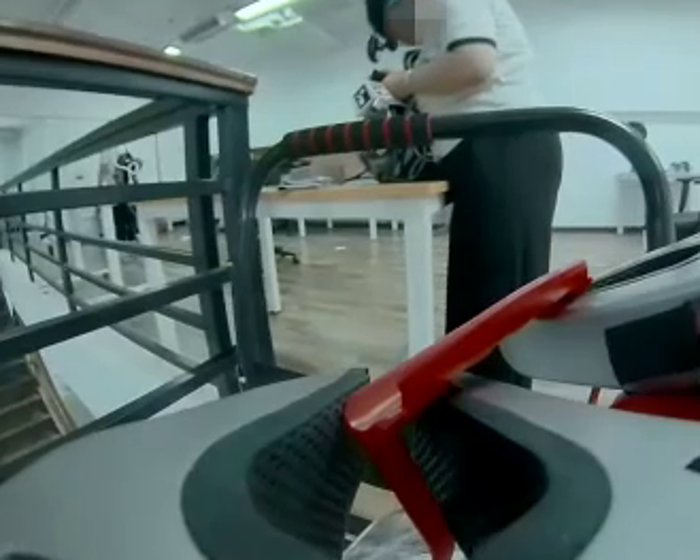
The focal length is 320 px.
Prompt: Quick one: the spot at pixel x=460, y=1 or the spot at pixel x=328, y=309, which is farther out from the camera?
(A) the spot at pixel x=328, y=309
(B) the spot at pixel x=460, y=1
Response: A

Prompt: whats closer to the camera the spot at pixel x=494, y=43 or the spot at pixel x=337, y=79
(A) the spot at pixel x=494, y=43
(B) the spot at pixel x=337, y=79
Response: A

Prompt: Under 1 m from the camera, the spot at pixel x=401, y=250?
(A) No
(B) Yes
Response: A

Prompt: Please give distance of the spot at pixel x=337, y=79 from the spot at pixel x=401, y=250.
(A) 2.90 m
(B) 1.83 m
Response: A

Prompt: Tell me: the spot at pixel x=292, y=43 or the spot at pixel x=184, y=43, which is nearer the camera?
(A) the spot at pixel x=292, y=43
(B) the spot at pixel x=184, y=43
Response: B

